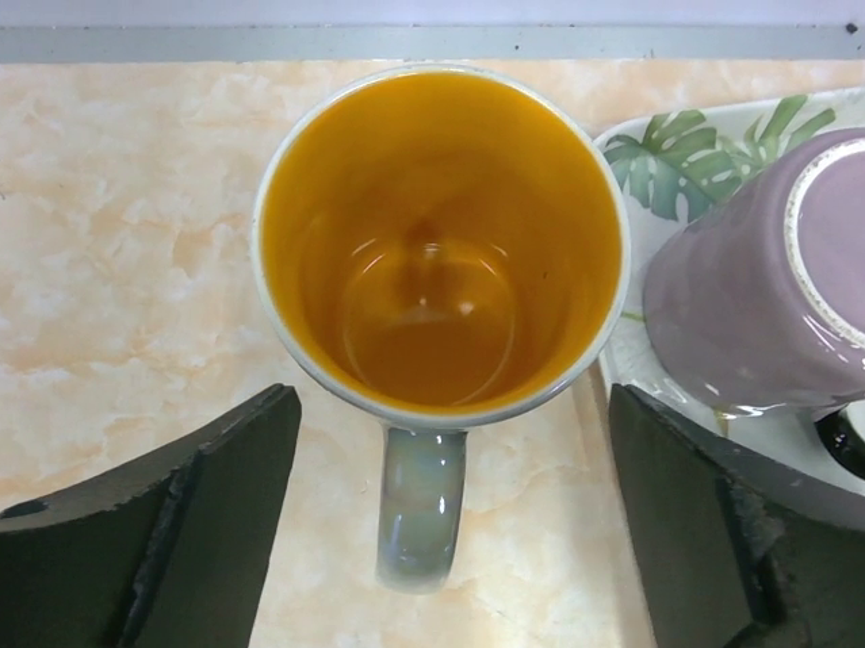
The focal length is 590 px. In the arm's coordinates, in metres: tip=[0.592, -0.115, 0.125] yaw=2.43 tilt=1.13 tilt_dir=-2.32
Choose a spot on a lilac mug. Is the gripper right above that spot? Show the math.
Lilac mug: pixel (844, 271)
Going straight down, the gripper lands at: (452, 400)
Offset right in the image ~ 0.116 m
Offset up in the image ~ 0.039 m
Image right, in the arm's axes = (cos(yaw), sin(yaw)) = (cos(2.43), sin(2.43)) = (-0.757, 0.653)
Image up, in the arm's axes = (-sin(yaw), cos(yaw)) = (-0.653, -0.757)
Move = offset right * image right + offset up * image up = 0.116 * (-0.757, 0.653) + 0.039 * (-0.653, -0.757) = (-0.113, 0.046) m
Goal = tip + move = (0.592, -0.115) + (-0.113, 0.046) = (0.479, -0.069) m
Distance to move = sqrt((-0.113)**2 + 0.046**2) = 0.122 m
Lined up (within 0.02 m)? 0.122 >= 0.02, so no
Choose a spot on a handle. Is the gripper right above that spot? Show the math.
Handle: pixel (420, 521)
Going straight down, the gripper lands at: (452, 400)
Offset right in the image ~ -0.008 m
Offset up in the image ~ -0.029 m
Image right, in the arm's axes = (cos(yaw), sin(yaw)) = (cos(2.43), sin(2.43)) = (-0.757, 0.653)
Image up, in the arm's axes = (-sin(yaw), cos(yaw)) = (-0.653, -0.757)
Move = offset right * image right + offset up * image up = -0.008 * (-0.757, 0.653) + (-0.029) * (-0.653, -0.757) = (0.025, 0.017) m
Goal = tip + move = (0.592, -0.115) + (0.025, 0.017) = (0.617, -0.098) m
Distance to move = sqrt(0.025**2 + 0.017**2) = 0.030 m
Lined up (within 0.02 m)? 0.030 >= 0.02, so no
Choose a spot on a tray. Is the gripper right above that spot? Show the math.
Tray: pixel (681, 149)
Going straight down, the gripper lands at: (452, 400)
Offset right in the image ~ 0.112 m
Offset up in the image ~ 0.127 m
Image right, in the arm's axes = (cos(yaw), sin(yaw)) = (cos(2.43), sin(2.43)) = (-0.757, 0.653)
Image up, in the arm's axes = (-sin(yaw), cos(yaw)) = (-0.653, -0.757)
Move = offset right * image right + offset up * image up = 0.112 * (-0.757, 0.653) + 0.127 * (-0.653, -0.757) = (-0.168, -0.023) m
Goal = tip + move = (0.592, -0.115) + (-0.168, -0.023) = (0.424, -0.138) m
Distance to move = sqrt((-0.168)**2 + (-0.023)**2) = 0.170 m
Lined up (within 0.02 m)? 0.170 >= 0.02, so no
